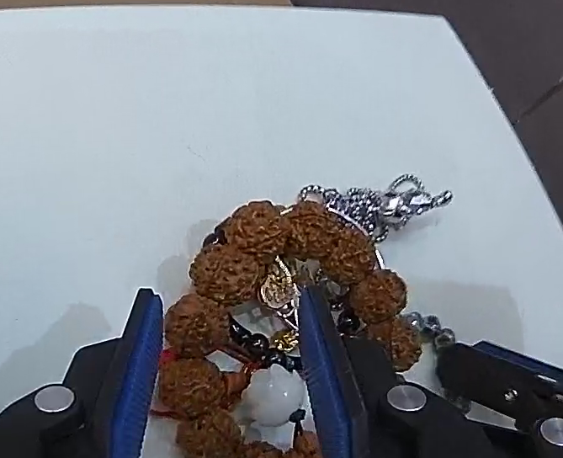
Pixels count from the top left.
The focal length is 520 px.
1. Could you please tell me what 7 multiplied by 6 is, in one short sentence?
Seven multiplied by six is 42.
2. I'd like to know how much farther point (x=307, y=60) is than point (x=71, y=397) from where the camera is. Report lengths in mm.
approx. 162 mm
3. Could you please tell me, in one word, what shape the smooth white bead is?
Round
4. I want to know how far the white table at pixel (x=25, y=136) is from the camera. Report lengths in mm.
approx. 157 mm
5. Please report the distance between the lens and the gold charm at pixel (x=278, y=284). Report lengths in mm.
approx. 158 mm
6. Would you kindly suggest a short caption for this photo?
Gripper over a jewelry pile
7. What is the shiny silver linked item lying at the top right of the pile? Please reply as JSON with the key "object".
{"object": "chain"}
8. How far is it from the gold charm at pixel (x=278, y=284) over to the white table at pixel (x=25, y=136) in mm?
approx. 97 mm
